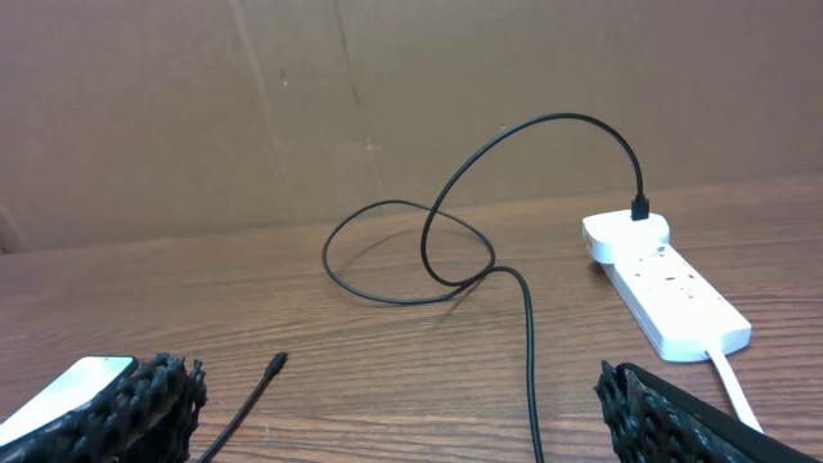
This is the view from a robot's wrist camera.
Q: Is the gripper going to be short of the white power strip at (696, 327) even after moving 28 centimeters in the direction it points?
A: No.
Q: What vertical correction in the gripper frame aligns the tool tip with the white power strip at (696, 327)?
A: 12.0 centimeters down.
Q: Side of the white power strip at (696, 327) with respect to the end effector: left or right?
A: Right.
